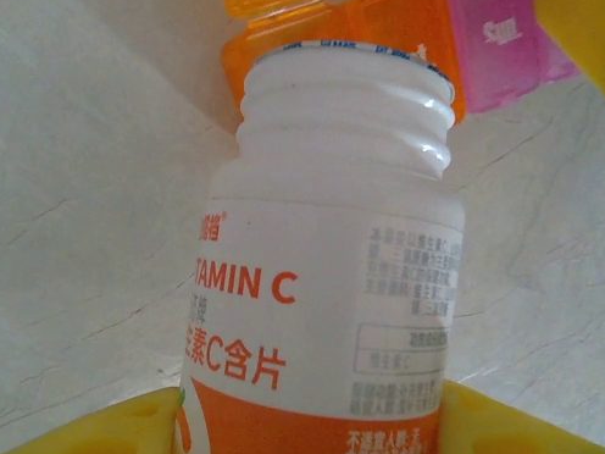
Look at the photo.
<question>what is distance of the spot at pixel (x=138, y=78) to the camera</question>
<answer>Along the camera's viewing axis, the spot at pixel (x=138, y=78) is 4.6 inches out.</answer>
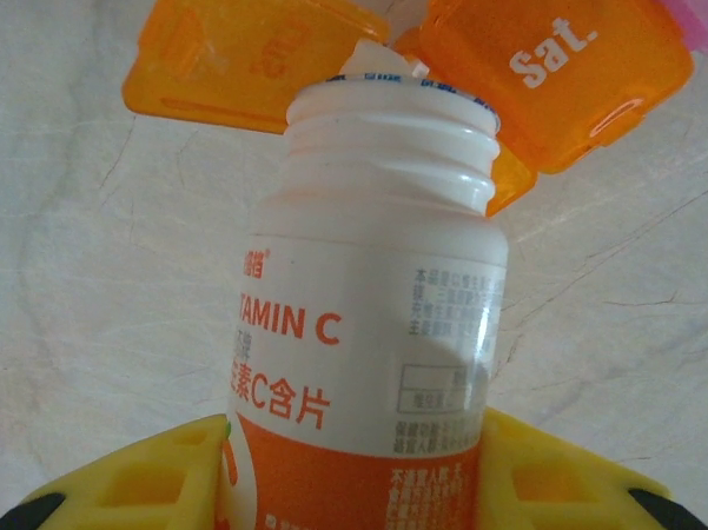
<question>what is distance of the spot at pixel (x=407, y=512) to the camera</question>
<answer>Along the camera's viewing axis, the spot at pixel (x=407, y=512) is 2.5 inches out.</answer>
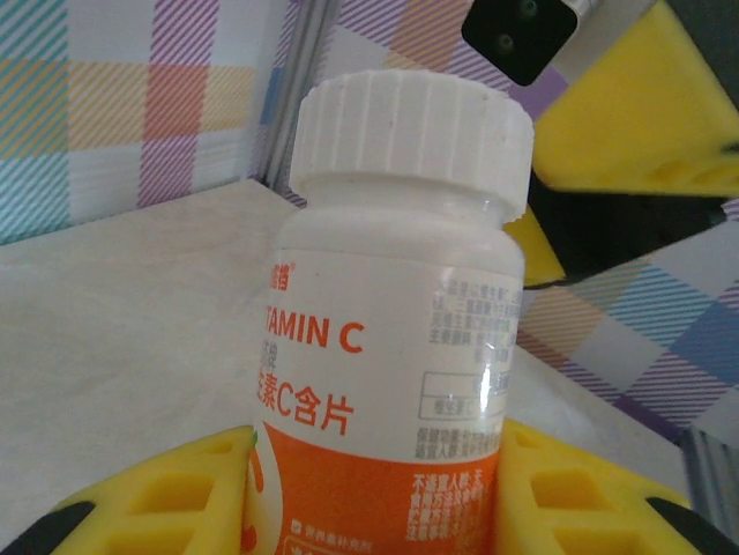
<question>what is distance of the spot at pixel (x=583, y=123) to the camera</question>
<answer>Along the camera's viewing axis, the spot at pixel (x=583, y=123) is 3.9 inches out.</answer>
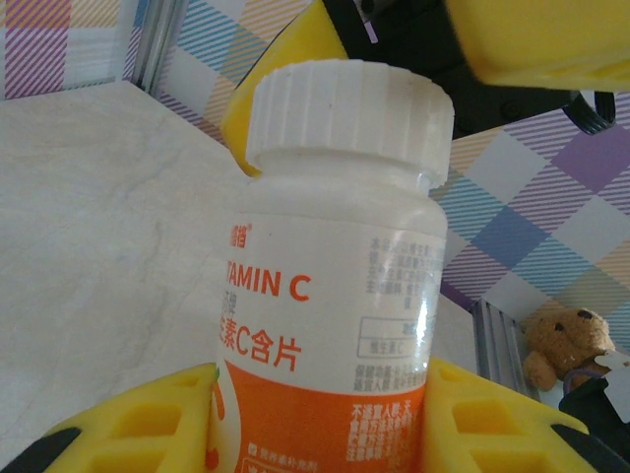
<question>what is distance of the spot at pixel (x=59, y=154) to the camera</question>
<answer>Along the camera's viewing axis, the spot at pixel (x=59, y=154) is 17.5 inches out.</answer>
